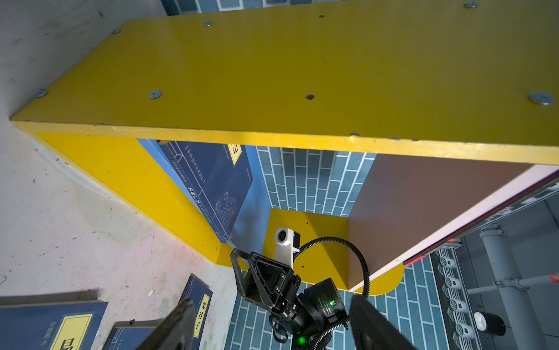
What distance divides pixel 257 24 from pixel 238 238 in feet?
1.05

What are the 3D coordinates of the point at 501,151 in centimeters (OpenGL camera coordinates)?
(12.5, 1.9, -10.7)

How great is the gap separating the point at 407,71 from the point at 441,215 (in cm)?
12.7

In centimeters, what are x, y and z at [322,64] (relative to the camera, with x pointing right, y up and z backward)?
(4.1, 9.6, -16.4)

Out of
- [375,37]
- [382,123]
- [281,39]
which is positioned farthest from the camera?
[281,39]

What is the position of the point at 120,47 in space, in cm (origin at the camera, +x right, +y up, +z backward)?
(-17.8, 15.3, -22.9)

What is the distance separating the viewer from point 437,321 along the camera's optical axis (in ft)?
2.46

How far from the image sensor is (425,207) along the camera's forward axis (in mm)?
213

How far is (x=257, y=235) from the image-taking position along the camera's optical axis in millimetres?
529

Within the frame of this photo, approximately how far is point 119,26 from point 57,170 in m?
0.20

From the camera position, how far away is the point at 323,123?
131 mm

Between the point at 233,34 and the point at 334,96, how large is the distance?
0.472ft

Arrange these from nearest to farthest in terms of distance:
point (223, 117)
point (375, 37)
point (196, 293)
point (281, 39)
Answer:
1. point (223, 117)
2. point (375, 37)
3. point (281, 39)
4. point (196, 293)

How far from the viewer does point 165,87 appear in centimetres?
17.5

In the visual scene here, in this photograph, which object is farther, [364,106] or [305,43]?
[305,43]

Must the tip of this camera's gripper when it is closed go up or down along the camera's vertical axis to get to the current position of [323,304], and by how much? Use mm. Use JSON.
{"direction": "down", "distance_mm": 129}

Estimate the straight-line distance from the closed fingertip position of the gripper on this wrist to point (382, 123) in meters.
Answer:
0.12

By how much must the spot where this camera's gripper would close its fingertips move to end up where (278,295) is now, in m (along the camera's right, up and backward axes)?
(0.007, -0.094, -0.185)

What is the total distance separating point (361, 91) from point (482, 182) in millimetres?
110

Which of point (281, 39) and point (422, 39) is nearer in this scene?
point (422, 39)

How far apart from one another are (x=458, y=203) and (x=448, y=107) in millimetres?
88

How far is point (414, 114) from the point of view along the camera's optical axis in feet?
0.40

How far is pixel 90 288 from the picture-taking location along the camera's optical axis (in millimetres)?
261

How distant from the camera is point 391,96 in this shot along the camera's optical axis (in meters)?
0.13

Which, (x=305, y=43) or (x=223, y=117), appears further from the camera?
(x=305, y=43)

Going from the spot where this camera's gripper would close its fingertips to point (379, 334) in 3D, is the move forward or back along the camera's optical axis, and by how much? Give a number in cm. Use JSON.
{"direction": "back", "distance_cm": 2.1}

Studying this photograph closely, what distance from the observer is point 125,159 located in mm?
280
